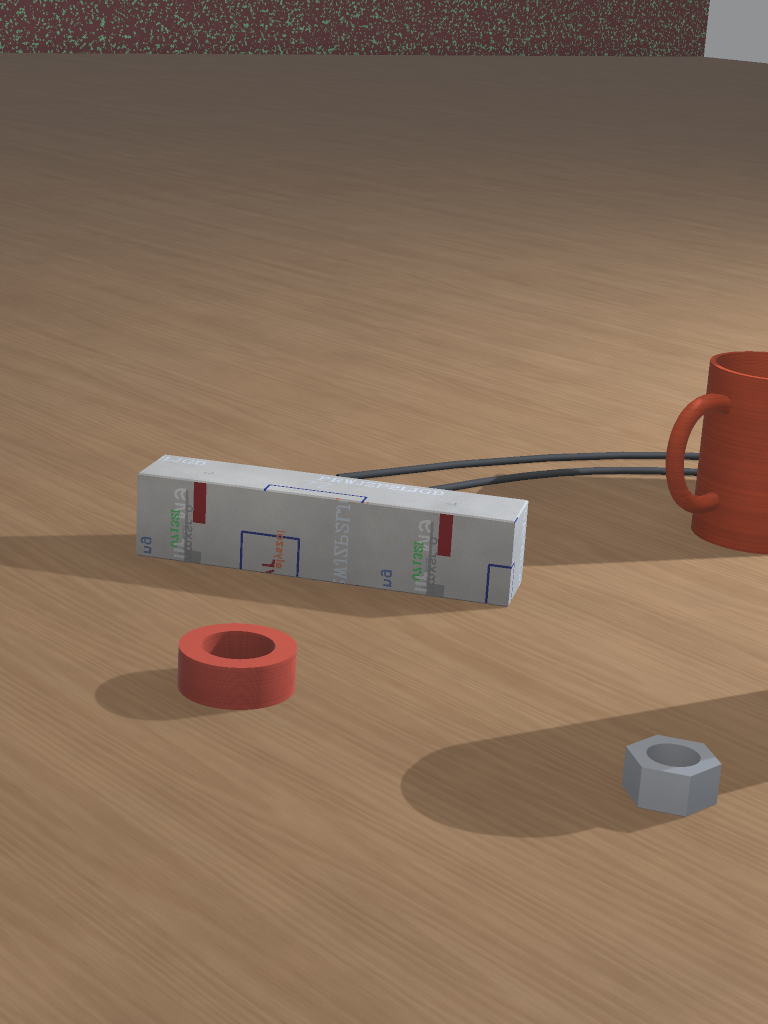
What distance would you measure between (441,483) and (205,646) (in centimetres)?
33.4

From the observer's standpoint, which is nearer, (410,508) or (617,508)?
(410,508)

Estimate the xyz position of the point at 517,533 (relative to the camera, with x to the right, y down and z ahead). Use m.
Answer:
(0.066, 0.011, 0.875)

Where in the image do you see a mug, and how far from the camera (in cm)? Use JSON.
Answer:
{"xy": [727, 454], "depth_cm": 97.3}

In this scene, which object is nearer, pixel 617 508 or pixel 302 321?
pixel 617 508

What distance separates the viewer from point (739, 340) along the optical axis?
153.5 centimetres

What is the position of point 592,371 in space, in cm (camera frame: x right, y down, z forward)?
(16.3, -11.0, 138.8)

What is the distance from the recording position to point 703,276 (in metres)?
1.841

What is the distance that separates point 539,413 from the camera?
1251mm

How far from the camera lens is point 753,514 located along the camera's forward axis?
3.191 feet

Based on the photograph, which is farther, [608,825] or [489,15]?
[489,15]

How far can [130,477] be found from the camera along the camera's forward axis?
104.9 cm

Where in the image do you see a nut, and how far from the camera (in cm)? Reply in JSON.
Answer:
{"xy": [671, 775], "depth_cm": 66.9}

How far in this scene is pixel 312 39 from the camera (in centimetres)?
508.2

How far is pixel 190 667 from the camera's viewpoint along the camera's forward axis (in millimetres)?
744

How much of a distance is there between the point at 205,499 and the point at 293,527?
4.8 centimetres

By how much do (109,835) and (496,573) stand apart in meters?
0.297

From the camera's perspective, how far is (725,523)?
3.222 feet

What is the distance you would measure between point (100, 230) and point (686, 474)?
96.9 cm
